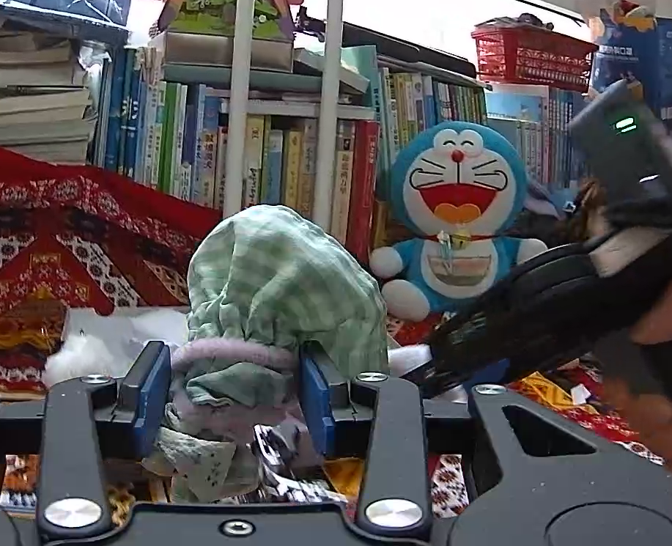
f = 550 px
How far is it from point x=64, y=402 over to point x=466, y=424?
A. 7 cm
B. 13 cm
A. 7 cm
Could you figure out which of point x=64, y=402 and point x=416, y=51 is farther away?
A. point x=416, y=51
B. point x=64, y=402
A. point x=416, y=51
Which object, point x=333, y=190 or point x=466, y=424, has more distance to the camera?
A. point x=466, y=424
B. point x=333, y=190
B. point x=333, y=190
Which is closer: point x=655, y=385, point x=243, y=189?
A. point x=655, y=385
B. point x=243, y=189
A. point x=655, y=385
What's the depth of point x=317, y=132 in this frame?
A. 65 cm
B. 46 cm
A. 65 cm
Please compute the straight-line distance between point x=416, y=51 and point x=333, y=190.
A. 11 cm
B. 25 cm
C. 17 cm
B. 25 cm
